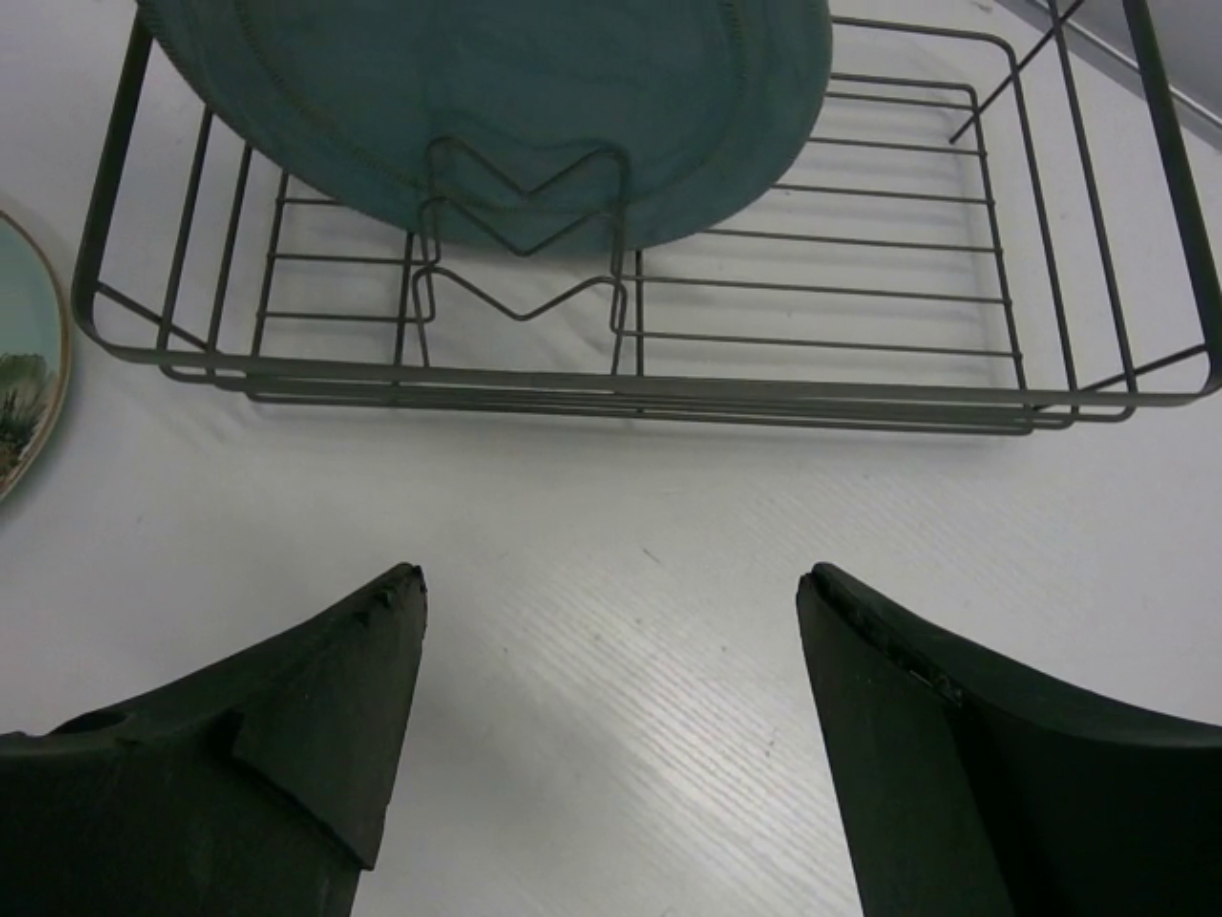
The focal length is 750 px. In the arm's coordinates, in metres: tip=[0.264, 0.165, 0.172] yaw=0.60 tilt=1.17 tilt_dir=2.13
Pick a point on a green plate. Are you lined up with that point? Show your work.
Green plate: at (35, 358)
Spot straight below the gripper: (572, 655)
Gap right in the image ≈ -0.235 m
Gap up in the image ≈ 0.123 m
Image right, in the arm's axes = (cos(yaw), sin(yaw)) = (cos(0.60), sin(0.60)) = (0.825, 0.565)
Image up, in the arm's axes = (-sin(yaw), cos(yaw)) = (-0.565, 0.825)
Move = gap right × image right + gap up × image up = -0.235 × (0.825, 0.565) + 0.123 × (-0.565, 0.825) = (-0.263, -0.031) m
Target = tip + move = (0.264, 0.165) + (-0.263, -0.031) = (0.001, 0.134) m
Distance to move = √((-0.263)² + (-0.031)²) = 0.265 m
Lined up (within 0.02 m)? 0.265 ≥ 0.02, so no
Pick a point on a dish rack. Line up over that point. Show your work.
Dish rack: at (944, 276)
Spot straight below the gripper: (572, 655)
Gap right in the image ≈ 0.196 m
Gap up in the image ≈ 0.194 m
Image right, in the arm's axes = (cos(yaw), sin(yaw)) = (cos(0.60), sin(0.60)) = (0.825, 0.565)
Image up, in the arm's axes = (-sin(yaw), cos(yaw)) = (-0.565, 0.825)
Move = gap right × image right + gap up × image up = 0.196 × (0.825, 0.565) + 0.194 × (-0.565, 0.825) = (0.052, 0.271) m
Target = tip + move = (0.264, 0.165) + (0.052, 0.271) = (0.316, 0.436) m
Distance to move = √(0.052² + 0.271²) = 0.276 m
Already lined up (within 0.02 m)? 0.276 ≥ 0.02, so no
